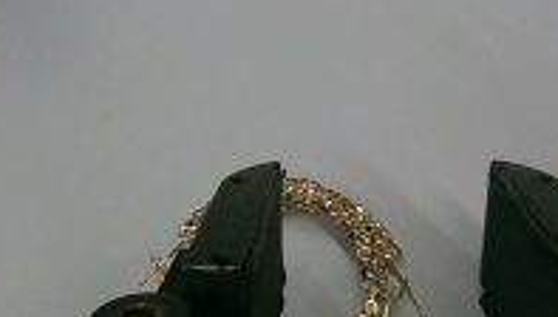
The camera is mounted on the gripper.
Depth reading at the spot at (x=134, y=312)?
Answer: 0.069m.
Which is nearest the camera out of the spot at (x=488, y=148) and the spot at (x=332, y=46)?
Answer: The spot at (x=488, y=148).
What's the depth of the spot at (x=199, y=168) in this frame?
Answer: 0.140m.
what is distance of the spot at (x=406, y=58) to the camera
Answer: 0.144m.
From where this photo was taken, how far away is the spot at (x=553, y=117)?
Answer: 0.125m.
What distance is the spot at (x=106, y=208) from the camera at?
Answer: 0.141m.
